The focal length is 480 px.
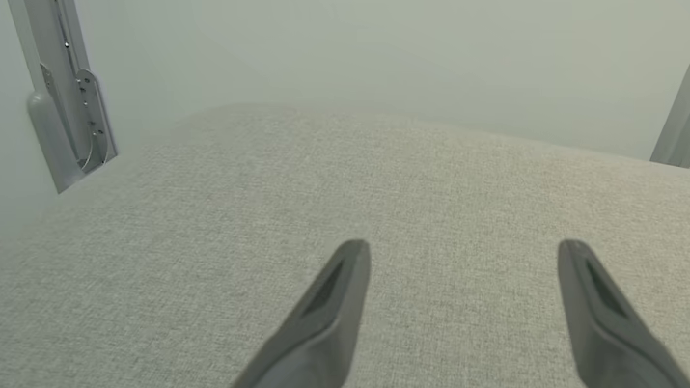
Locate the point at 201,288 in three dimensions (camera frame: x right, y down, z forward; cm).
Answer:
(-7.5, 5.1, 26.9)

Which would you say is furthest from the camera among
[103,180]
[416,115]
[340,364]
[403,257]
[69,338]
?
[416,115]

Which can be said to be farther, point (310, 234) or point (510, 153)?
point (510, 153)

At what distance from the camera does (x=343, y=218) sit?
0.317 m

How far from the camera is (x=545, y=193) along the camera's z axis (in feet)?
1.141

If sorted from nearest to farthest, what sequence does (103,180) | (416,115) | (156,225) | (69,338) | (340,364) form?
(340,364) → (69,338) → (156,225) → (103,180) → (416,115)

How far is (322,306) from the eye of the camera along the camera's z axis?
0.283ft

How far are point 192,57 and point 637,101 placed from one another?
0.718 meters

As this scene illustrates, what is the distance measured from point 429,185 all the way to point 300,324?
0.285 m

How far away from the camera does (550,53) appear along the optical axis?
0.676 m

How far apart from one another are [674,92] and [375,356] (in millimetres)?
689

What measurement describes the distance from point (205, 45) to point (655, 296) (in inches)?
30.11

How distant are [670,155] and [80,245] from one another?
79.9cm

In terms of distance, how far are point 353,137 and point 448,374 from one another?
262 millimetres

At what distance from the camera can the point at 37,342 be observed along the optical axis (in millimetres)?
246

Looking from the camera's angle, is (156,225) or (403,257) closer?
(403,257)

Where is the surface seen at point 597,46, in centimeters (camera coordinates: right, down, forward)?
(37.0, -22.2, 65.1)

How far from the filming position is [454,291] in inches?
10.14

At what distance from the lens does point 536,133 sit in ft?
2.429

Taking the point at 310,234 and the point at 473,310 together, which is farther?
the point at 310,234

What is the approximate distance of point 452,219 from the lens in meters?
0.315

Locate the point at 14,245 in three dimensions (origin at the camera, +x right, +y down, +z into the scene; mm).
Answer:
(-194, 32, 320)

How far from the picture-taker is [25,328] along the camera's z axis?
0.254 m
